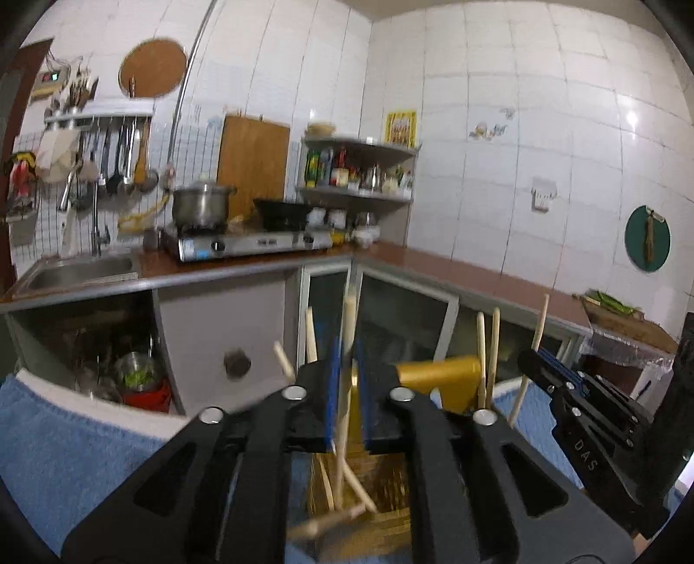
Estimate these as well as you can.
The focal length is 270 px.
Taking the yellow container at pixel x=443, y=382 as the reference, how far behind it is the steel pot at pixel x=201, y=204 in depth? Around 70.4 cm.
How far does the point at x=152, y=159 lie from the point of view of this shot? Around 92.2 cm.
What distance is the point at x=513, y=137 from the camera at? Around 115.4 cm.
camera to the point at x=260, y=372 distance pls Around 115.3 cm.
Which would the camera see as farther away: the gas stove at pixel x=247, y=243 or the point at x=202, y=143? The point at x=202, y=143.
